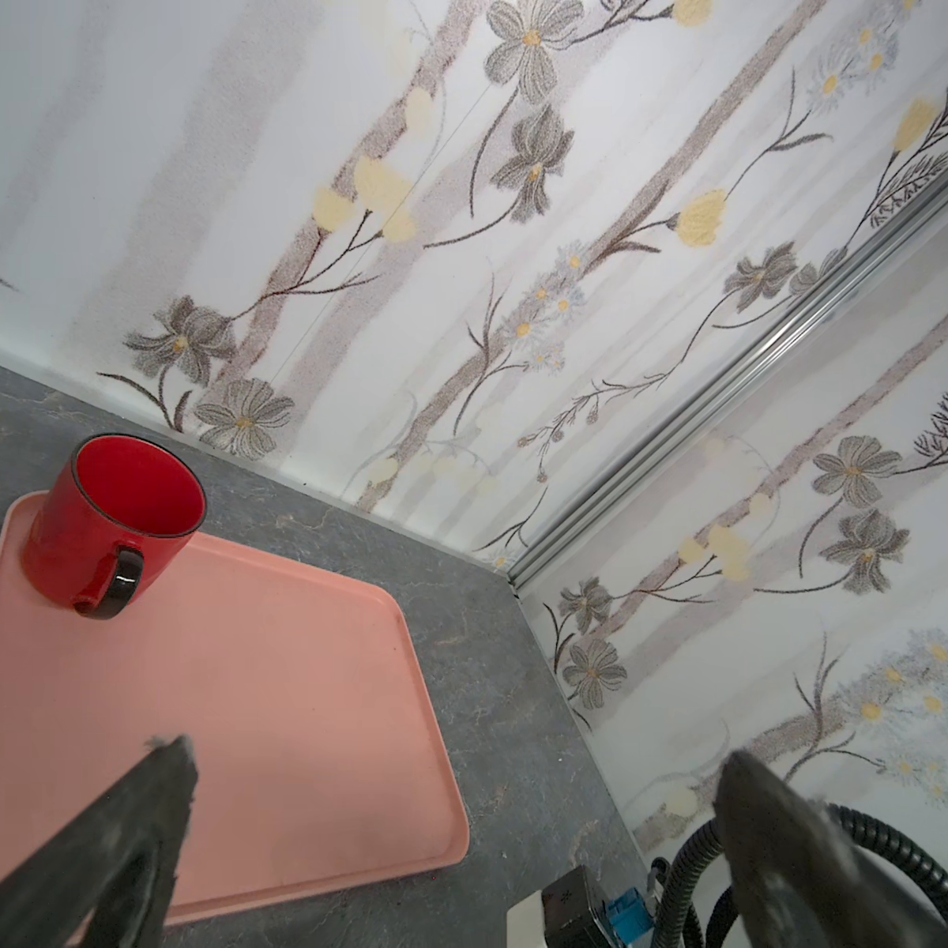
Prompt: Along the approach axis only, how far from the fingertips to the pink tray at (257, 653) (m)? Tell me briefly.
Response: Around 0.272 m to go.

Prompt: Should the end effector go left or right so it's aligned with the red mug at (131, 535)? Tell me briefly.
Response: Confirmed: left.

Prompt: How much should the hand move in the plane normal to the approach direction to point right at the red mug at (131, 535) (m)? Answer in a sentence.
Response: The gripper should go 0.194 m left and 0.092 m down.

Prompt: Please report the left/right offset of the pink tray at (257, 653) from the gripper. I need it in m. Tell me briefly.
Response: Approximately 0.159 m left.

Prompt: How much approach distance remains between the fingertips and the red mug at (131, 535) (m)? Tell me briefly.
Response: 0.214 m or so.

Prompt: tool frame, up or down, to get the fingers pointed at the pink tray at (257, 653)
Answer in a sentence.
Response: Shift down.

